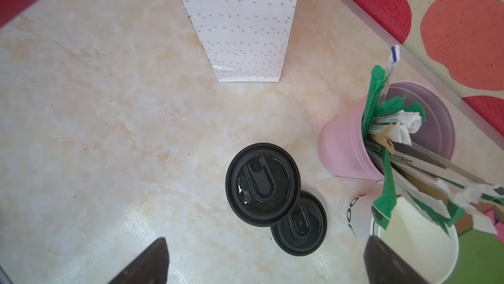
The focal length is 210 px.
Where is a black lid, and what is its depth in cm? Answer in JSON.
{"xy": [263, 180], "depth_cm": 24.0}
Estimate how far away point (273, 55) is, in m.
0.295
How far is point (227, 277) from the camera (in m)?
0.333
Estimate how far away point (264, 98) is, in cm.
38.6
